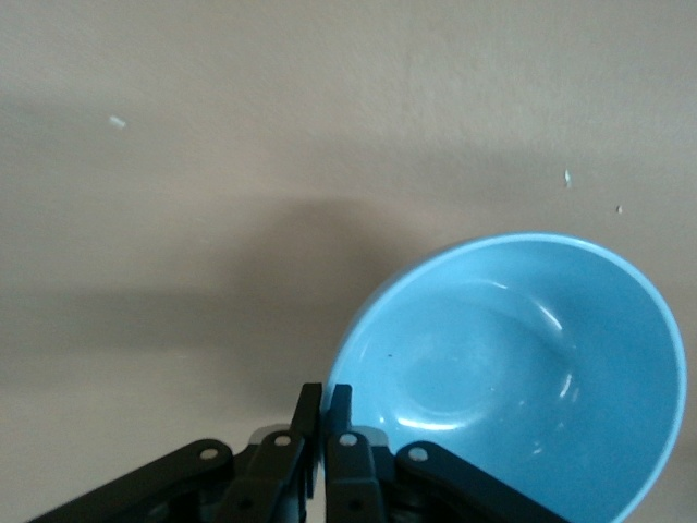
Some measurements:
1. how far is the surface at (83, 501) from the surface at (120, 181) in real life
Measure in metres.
0.144
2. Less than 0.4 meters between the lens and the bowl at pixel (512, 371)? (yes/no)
yes
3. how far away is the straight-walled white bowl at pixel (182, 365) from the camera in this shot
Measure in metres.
not in frame
